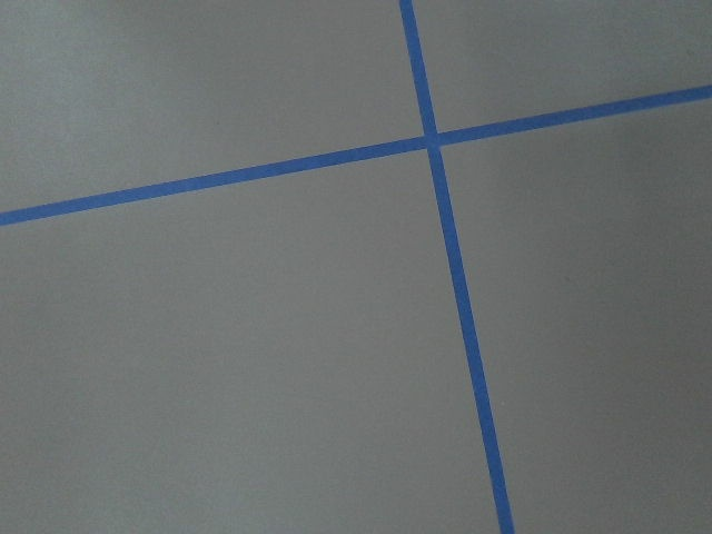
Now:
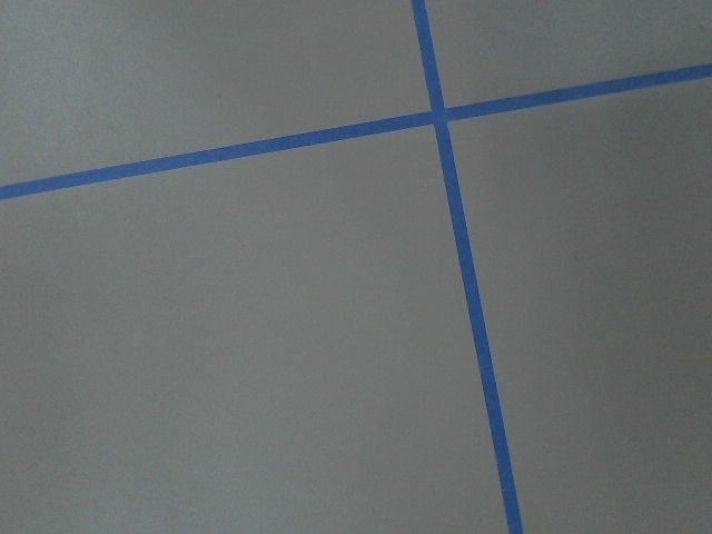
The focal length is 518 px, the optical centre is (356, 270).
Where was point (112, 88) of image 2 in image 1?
[113, 115]
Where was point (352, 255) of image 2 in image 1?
[347, 277]
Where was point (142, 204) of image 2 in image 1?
[142, 228]
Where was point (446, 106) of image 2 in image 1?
[439, 131]
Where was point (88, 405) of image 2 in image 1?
[89, 426]
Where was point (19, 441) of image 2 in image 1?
[21, 462]
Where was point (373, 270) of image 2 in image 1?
[368, 292]
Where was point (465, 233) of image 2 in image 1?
[459, 255]
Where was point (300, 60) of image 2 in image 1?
[296, 87]
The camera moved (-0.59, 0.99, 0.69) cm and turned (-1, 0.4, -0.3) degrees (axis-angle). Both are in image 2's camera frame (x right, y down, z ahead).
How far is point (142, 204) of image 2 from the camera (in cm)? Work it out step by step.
Match in image 1: (142, 228)
Lens distortion: small
Corrected for the turn = (142, 228) rotated by (1, -0.4, 0.3) degrees = (138, 218)
Shift in y = 218 − 204 = 14 px
Pixels from centre = 218 − 270 = -52 px
Depth = (focal length × move down − pixels from centre × move ahead) / shift = (518 × 0.99 − (-52) × 0.69) / 14 = (512.82 − (-35.88)) / 14 = 548.7 / 14 = 39.2 cm
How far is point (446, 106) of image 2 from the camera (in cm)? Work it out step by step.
Match in image 1: (439, 131)
Lens distortion: small
Corrected for the turn = (439, 131) rotated by (1, -0.4, 0.3) degrees = (436, 122)
Shift in y = 122 − 106 = 16 px
Pixels from centre = 122 − 270 = -148 px
Depth = (focal length × move down − pixels from centre × move ahead) / shift = (518 × 0.99 − (-148) × 0.69) / 16 = (512.82 − (-102.12)) / 16 = 614.94 / 16 = 38.4 cm
